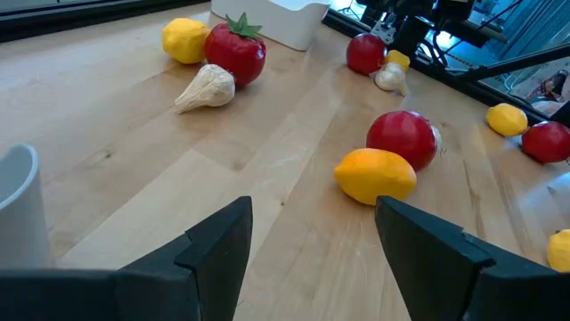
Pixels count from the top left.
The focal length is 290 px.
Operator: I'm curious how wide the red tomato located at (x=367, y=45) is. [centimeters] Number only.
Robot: 6.5
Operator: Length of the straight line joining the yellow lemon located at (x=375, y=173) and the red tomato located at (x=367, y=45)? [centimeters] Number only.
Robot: 32.3
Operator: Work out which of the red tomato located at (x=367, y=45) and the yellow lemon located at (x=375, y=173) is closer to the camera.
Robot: yellow lemon
